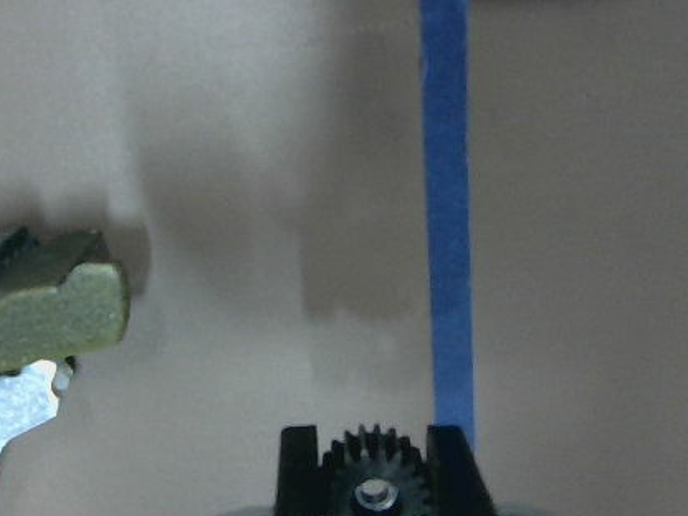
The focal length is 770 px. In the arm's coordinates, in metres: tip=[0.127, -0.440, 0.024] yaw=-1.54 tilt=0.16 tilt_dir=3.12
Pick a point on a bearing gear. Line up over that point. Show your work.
Bearing gear: at (371, 468)
Spot straight below the gripper: (371, 473)
Error right in the image ≈ -0.001 m
Error up in the image ≈ 0.008 m
Image right, in the arm's axes = (cos(yaw), sin(yaw)) = (cos(-1.54), sin(-1.54)) = (0.031, -1.000)
Image up, in the arm's axes = (-sin(yaw), cos(yaw)) = (1.000, 0.031)
Move = error right · image right + error up · image up = -0.001 · (0.031, -1.000) + 0.008 · (1.000, 0.031) = (0.008, 0.001) m
Target = tip + move = (0.127, -0.440) + (0.008, 0.001) = (0.135, -0.439) m
Length of the move = √(0.008² + 0.001²) = 0.008 m
Lined up before the move (within 0.02 m)? 0.008 < 0.02, so yes
